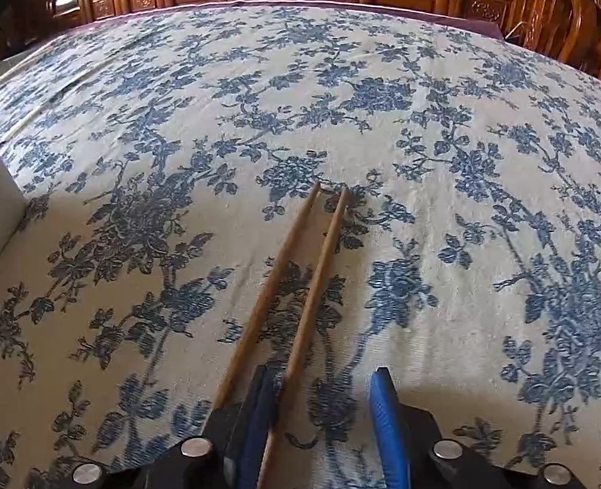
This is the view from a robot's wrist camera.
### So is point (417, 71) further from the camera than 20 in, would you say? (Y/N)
N.

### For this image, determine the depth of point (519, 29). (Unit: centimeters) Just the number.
70.3

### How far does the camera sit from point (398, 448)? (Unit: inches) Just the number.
2.9

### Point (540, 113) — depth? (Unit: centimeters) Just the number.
26.2

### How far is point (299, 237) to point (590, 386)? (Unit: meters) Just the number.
0.150

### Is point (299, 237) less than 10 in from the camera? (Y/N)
Y.

